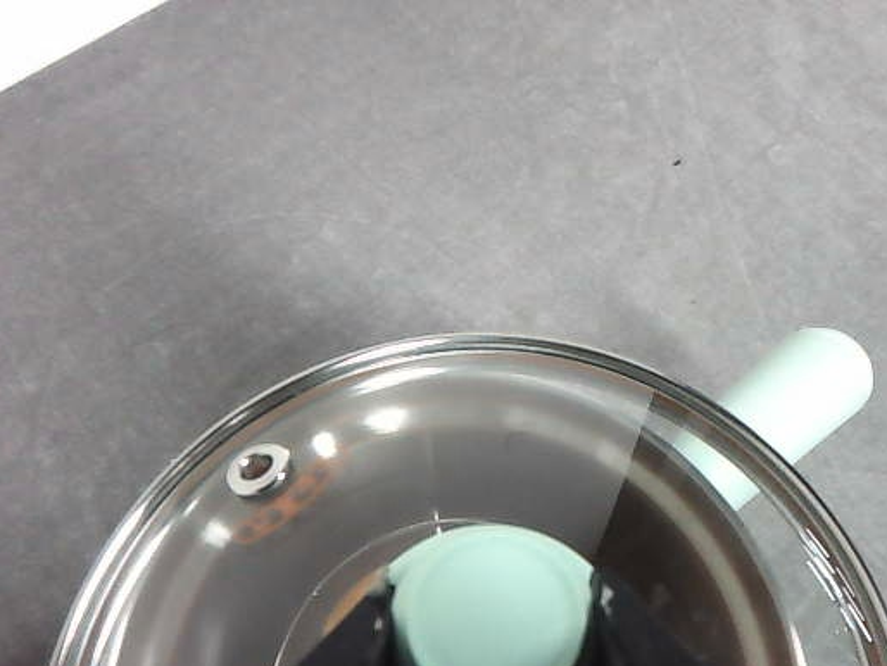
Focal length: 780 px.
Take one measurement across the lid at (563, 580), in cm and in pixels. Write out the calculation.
Physical span ≈ 15.6 cm
Edges: (88, 580), (868, 580)
Span in pixels = 868 − 88 = 780 px
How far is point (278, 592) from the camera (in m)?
0.174
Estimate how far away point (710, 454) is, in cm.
17.7
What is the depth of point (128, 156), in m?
0.414
